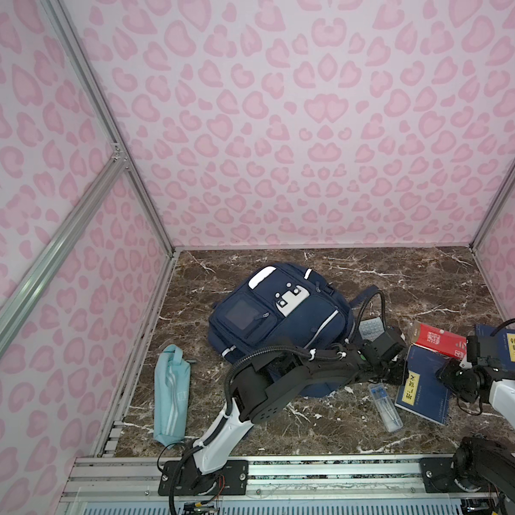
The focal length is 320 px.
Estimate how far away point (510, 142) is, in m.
0.958
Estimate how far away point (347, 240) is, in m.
1.252
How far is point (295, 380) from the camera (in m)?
0.518
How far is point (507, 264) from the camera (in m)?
1.102
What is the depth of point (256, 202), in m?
1.116
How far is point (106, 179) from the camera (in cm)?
85.3
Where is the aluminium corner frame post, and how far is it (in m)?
(123, 153), 0.932 m
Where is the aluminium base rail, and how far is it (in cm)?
(130, 486), 73.8 cm
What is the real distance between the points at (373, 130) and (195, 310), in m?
0.788
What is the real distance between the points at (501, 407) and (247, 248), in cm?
94.7
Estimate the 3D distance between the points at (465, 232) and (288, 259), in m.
0.683
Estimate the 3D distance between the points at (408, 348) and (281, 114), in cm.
76.5
